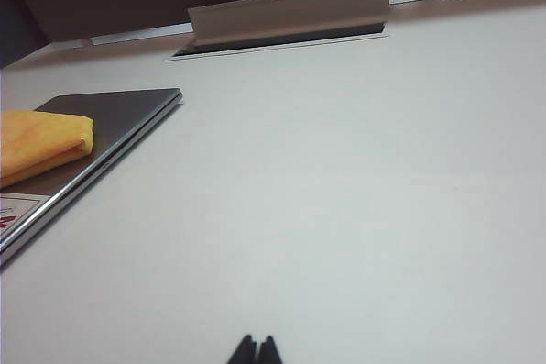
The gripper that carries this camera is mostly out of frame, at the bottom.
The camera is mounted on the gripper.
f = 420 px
- Is the separation between the yellow rag at (41, 141) and the tool tip below 20 centimeters?
1. No
2. Yes
- 1
